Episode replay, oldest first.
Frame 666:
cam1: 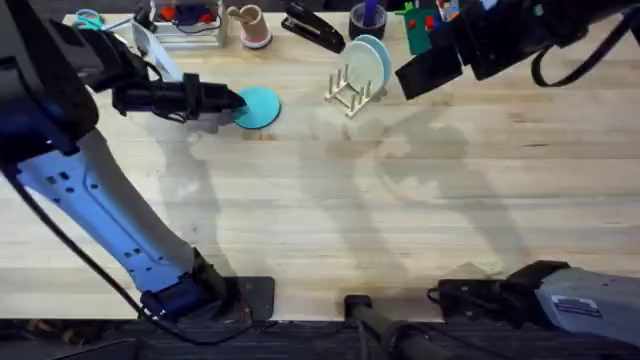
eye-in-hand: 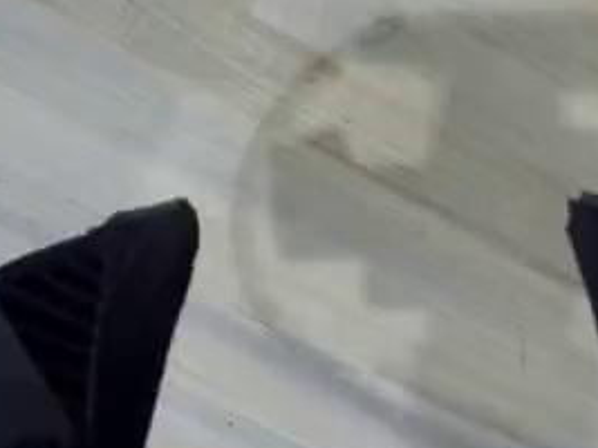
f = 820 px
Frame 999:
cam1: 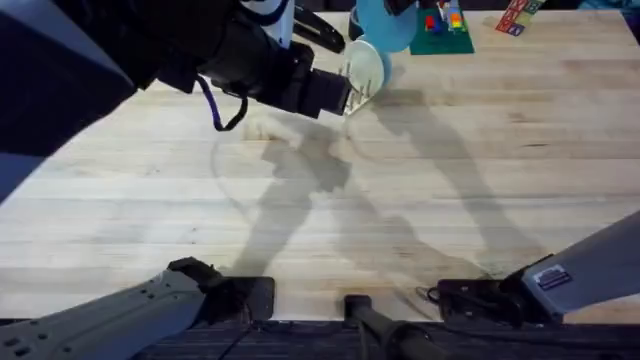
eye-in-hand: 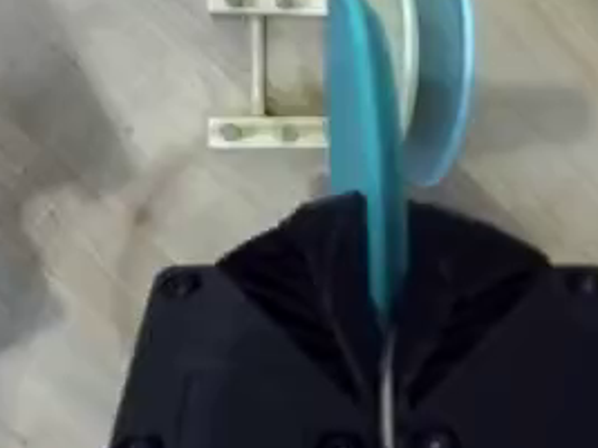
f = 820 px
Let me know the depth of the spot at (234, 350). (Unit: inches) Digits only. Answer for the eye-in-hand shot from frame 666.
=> 17.7
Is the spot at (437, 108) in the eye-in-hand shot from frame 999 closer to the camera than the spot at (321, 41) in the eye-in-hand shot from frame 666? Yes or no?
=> Yes
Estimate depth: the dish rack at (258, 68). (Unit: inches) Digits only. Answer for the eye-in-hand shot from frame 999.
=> 16.6
